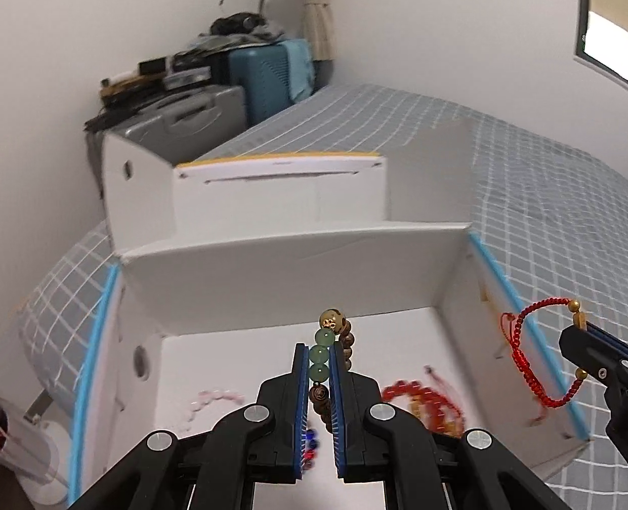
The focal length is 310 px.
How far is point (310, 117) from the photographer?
2.950ft

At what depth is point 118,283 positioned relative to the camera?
0.224 m

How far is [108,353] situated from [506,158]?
1023 millimetres

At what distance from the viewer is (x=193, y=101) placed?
0.724m

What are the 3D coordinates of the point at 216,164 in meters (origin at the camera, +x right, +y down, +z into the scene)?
(-0.150, -0.142, 0.451)

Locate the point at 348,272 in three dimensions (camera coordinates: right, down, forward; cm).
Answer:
(3.3, 1.7, 29.4)

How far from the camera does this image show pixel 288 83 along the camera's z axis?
38.95 inches

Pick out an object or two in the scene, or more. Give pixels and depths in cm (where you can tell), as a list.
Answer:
- red cord bracelet [530,353]
- brown bead bracelet [326,353]
- open white box [299,272]: 28.3 cm

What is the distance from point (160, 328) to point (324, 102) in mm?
950

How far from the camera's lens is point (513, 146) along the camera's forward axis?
839 millimetres

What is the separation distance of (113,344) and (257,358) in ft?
0.478

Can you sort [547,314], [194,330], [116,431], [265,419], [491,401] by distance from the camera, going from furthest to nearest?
[547,314], [194,330], [491,401], [116,431], [265,419]

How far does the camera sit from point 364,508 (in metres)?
0.190

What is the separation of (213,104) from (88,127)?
13.94 inches

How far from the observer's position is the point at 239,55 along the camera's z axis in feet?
2.669

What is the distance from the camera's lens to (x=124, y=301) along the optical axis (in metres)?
0.231

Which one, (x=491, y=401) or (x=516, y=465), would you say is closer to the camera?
(x=516, y=465)

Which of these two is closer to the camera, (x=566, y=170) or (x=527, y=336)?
(x=527, y=336)
